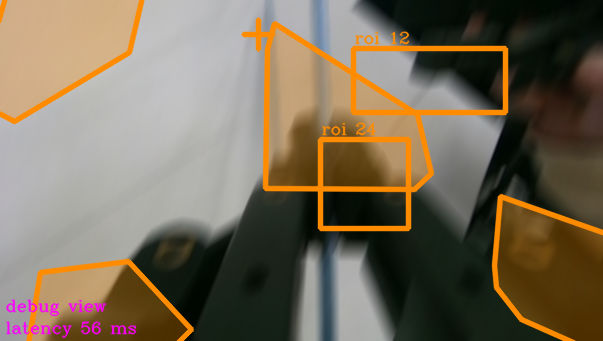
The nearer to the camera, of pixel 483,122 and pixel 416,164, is pixel 416,164.
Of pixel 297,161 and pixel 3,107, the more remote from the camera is pixel 3,107.
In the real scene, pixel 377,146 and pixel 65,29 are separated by 25.5 centimeters, point to point.
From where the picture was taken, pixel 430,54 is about 16.7 centimeters away.
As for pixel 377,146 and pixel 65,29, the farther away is pixel 377,146.
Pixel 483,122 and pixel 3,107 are 44.4 centimeters apart.
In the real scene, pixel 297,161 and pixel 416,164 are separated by 22.9 centimeters, point to point.
